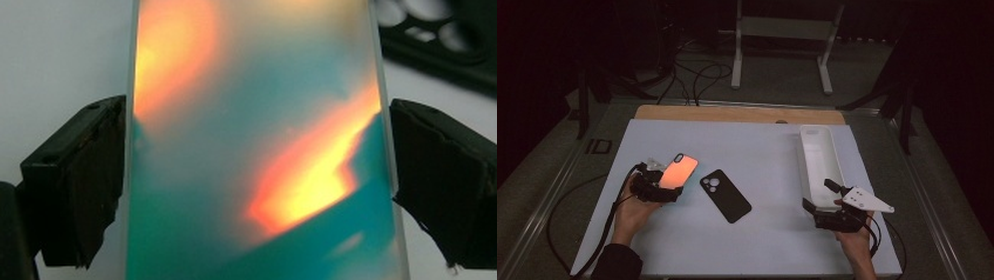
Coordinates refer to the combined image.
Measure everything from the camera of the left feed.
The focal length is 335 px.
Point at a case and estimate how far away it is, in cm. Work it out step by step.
Position in the image: (257, 113)
Edge pixels: (131, 106), (386, 106)
Span in pixels = 386 - 131 = 255 px
Actual span: about 6.2 cm
Depth = focal length * actual span / span in pixels = 335 * 6.2 / 255 = 8.1 cm
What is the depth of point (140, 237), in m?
0.08
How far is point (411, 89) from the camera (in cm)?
15.2
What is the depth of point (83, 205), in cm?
6.9
